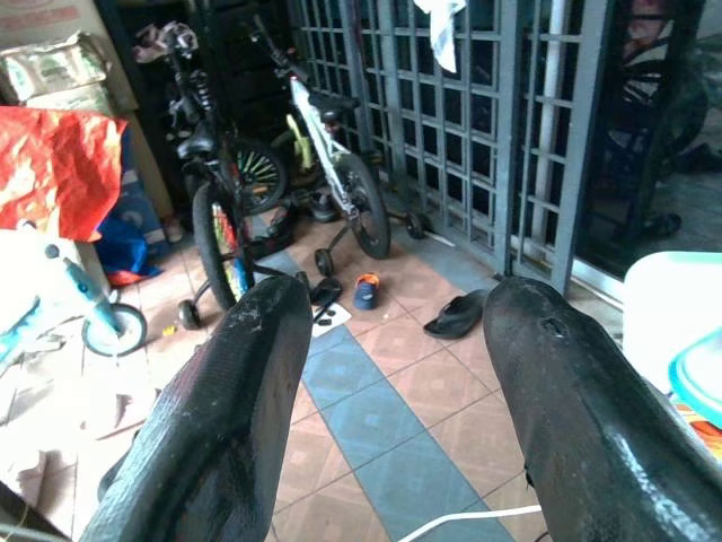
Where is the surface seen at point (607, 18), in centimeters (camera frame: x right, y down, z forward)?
(47.4, -50.3, 90.5)

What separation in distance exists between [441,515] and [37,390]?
1163mm

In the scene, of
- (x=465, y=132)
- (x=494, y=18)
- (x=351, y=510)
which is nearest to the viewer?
(x=351, y=510)

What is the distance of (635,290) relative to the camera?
1.335 feet

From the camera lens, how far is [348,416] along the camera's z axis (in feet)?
3.592

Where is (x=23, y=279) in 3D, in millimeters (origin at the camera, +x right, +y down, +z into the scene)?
(-937, 21, 1228)

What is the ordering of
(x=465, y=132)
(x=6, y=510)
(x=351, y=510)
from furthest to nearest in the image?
(x=465, y=132) → (x=351, y=510) → (x=6, y=510)

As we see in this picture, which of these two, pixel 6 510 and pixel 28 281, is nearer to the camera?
pixel 6 510

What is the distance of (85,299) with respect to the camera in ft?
4.014

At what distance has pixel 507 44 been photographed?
1079 mm

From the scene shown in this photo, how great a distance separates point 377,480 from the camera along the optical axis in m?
0.960

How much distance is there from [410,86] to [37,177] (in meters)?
1.239

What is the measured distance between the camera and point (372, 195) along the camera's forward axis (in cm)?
140.1

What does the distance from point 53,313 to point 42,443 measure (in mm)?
339

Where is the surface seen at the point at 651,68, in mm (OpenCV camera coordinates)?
(636, -457, 1024)

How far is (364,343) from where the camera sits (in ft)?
4.163

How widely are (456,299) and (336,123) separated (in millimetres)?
715

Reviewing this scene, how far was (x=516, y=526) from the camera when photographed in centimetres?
84.1

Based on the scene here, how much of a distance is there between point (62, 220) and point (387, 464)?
1.298m

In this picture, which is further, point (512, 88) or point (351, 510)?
point (512, 88)

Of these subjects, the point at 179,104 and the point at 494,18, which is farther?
the point at 179,104

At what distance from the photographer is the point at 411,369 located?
117.0cm

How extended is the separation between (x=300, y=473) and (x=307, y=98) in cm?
122.2
